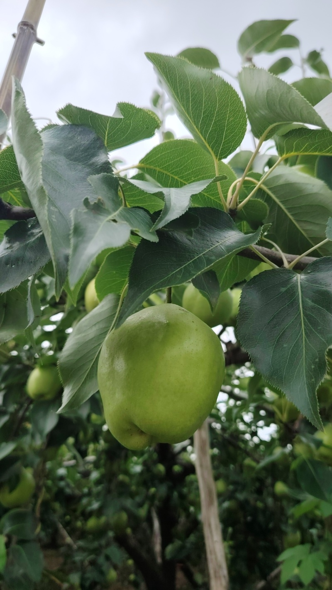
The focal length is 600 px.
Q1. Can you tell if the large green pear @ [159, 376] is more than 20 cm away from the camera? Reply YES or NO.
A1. YES

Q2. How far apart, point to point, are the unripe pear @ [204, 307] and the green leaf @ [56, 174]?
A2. 32.4 cm or so.

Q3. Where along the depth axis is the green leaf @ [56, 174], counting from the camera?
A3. It's about 28.0 cm away.

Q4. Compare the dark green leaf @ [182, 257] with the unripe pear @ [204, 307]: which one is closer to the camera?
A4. Looks like the dark green leaf.

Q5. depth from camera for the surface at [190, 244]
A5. I'd estimate 32.2 cm.

